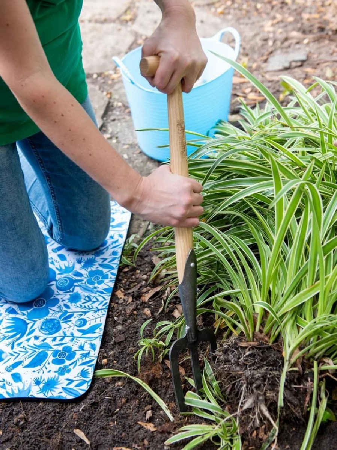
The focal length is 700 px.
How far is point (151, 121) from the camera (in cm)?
179.9
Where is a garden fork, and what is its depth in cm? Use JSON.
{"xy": [182, 250], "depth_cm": 117.5}
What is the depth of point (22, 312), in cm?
150.1
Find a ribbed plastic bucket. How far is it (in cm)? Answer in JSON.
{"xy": [193, 102], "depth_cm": 173.9}
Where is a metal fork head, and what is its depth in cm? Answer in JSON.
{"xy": [193, 359], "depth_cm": 120.1}
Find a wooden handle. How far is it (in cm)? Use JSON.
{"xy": [175, 156], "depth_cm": 115.9}
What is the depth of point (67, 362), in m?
1.365
